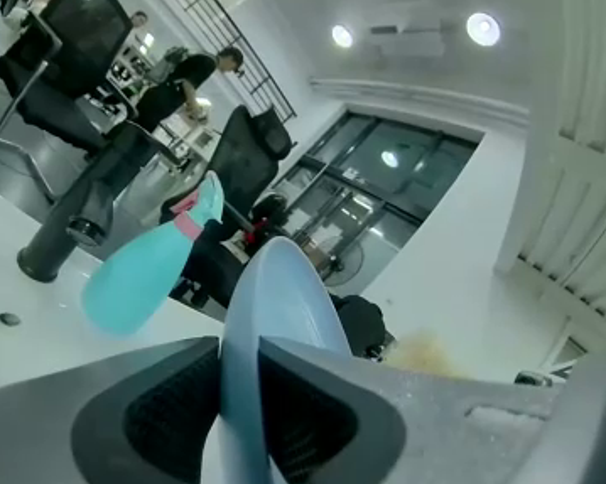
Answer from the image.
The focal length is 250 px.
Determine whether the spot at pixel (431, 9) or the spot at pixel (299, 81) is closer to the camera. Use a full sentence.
Between the spot at pixel (299, 81) and the spot at pixel (431, 9), the nearer to the camera turns out to be the spot at pixel (431, 9).
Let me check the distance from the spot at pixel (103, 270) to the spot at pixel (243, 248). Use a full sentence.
The spot at pixel (103, 270) and the spot at pixel (243, 248) sit about 4.55 m from each other.
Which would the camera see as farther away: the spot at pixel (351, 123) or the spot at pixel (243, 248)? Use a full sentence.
From the camera's viewpoint, the farther of the spot at pixel (351, 123) and the spot at pixel (243, 248) is the spot at pixel (351, 123).
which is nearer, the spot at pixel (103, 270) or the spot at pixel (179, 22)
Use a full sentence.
From the camera's viewpoint, the closer of the spot at pixel (103, 270) and the spot at pixel (179, 22) is the spot at pixel (103, 270).
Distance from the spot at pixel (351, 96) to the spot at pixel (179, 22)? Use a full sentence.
The 3D distance between the spot at pixel (179, 22) and the spot at pixel (351, 96) comes to 3.98 m.
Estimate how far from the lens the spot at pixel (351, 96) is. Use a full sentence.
The spot at pixel (351, 96) is at a depth of 5.39 m.
